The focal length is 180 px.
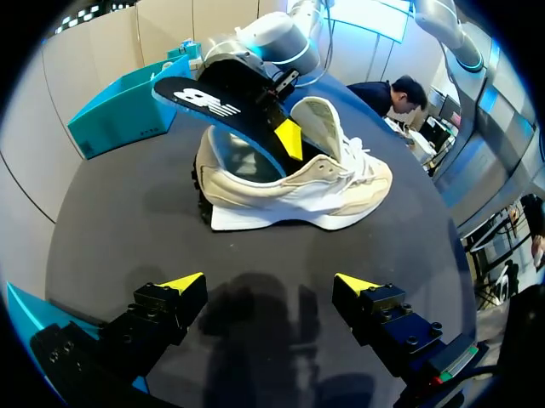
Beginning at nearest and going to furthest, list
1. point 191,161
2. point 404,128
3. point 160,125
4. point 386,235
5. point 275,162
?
point 275,162 < point 386,235 < point 191,161 < point 160,125 < point 404,128

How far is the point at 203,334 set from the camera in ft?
0.52

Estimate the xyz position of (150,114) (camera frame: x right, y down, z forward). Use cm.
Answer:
(-26.2, -20.5, 28.8)

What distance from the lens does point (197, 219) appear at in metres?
0.23

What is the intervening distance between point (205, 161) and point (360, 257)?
22.5 centimetres

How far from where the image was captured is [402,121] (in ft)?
6.67

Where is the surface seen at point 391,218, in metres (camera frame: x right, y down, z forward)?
(0.205, 0.018, 0.256)

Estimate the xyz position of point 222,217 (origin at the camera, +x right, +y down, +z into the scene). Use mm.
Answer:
(-57, 11, 211)

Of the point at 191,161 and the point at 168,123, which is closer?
the point at 191,161

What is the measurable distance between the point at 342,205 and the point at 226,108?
0.17m

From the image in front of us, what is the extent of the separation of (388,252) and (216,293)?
0.807 ft

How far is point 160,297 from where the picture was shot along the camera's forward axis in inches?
2.46

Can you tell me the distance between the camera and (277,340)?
0.16m

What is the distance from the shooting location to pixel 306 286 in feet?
0.65

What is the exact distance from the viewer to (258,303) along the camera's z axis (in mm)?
184

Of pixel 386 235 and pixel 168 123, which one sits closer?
pixel 386 235

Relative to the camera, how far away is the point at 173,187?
262mm

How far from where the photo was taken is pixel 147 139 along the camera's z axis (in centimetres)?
33.3

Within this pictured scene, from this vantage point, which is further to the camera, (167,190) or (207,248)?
(167,190)

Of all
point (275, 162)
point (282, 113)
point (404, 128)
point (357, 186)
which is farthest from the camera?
point (404, 128)

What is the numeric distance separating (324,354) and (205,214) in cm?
23.9

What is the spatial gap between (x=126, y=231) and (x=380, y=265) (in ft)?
1.26

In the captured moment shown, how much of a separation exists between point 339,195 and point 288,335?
0.17 metres
